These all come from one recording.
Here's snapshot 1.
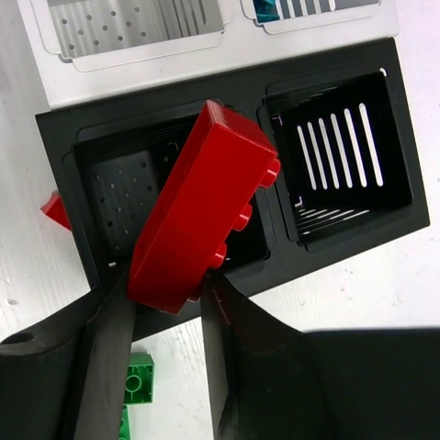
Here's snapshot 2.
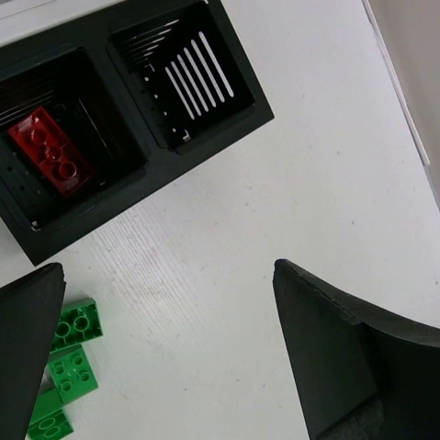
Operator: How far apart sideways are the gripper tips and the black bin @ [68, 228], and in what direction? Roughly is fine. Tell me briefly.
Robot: Should be 6 cm left.
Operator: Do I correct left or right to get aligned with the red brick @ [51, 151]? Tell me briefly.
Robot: Left, that's it.
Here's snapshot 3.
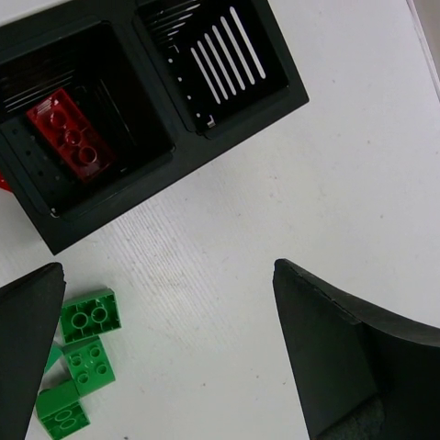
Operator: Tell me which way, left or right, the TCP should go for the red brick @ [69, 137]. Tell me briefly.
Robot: Left, that's it.
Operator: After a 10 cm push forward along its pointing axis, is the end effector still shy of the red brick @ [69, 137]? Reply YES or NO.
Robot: YES
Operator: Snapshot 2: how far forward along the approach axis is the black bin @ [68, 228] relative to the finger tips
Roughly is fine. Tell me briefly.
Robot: Close to 4 cm.
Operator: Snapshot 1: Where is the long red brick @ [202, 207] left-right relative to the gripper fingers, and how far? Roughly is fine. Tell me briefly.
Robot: For the long red brick @ [202, 207]: 1 cm right.
